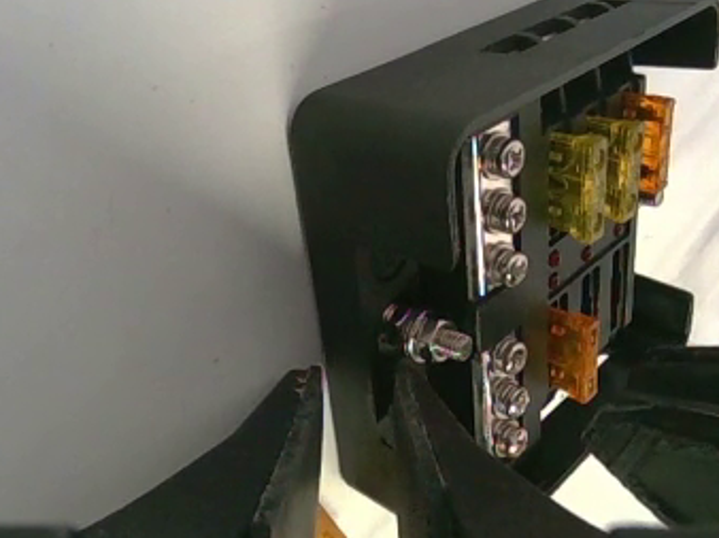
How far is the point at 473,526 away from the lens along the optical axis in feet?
0.254

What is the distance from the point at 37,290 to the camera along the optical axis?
0.108 meters

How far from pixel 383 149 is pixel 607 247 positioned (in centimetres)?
7.3

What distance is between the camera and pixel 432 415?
0.117 meters

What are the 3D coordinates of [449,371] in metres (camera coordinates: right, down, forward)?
(0.016, 0.018, 0.146)

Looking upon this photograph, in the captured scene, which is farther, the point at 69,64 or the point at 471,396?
the point at 471,396

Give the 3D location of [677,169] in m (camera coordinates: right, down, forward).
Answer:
(0.095, -0.030, 0.250)

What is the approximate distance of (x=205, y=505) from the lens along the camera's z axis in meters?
0.085

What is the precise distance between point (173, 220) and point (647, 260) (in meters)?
0.174

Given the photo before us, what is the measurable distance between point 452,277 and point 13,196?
6.9 centimetres

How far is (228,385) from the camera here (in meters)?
0.137

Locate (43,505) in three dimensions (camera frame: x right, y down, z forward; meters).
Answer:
(-0.045, 0.034, 0.117)

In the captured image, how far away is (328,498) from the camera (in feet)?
0.544

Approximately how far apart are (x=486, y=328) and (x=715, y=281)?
19.5 cm

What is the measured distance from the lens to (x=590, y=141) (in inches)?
5.48

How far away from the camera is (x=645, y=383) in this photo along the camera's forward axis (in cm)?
16.0

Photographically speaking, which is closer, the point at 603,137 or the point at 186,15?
the point at 186,15

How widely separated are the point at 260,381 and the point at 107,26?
0.064m

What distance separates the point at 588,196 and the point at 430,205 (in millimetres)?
41

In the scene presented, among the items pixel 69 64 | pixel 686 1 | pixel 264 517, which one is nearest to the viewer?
pixel 264 517

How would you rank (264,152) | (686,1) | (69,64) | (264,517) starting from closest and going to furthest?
(264,517), (69,64), (264,152), (686,1)

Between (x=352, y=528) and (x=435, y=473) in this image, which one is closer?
(x=435, y=473)

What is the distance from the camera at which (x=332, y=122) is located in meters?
0.125
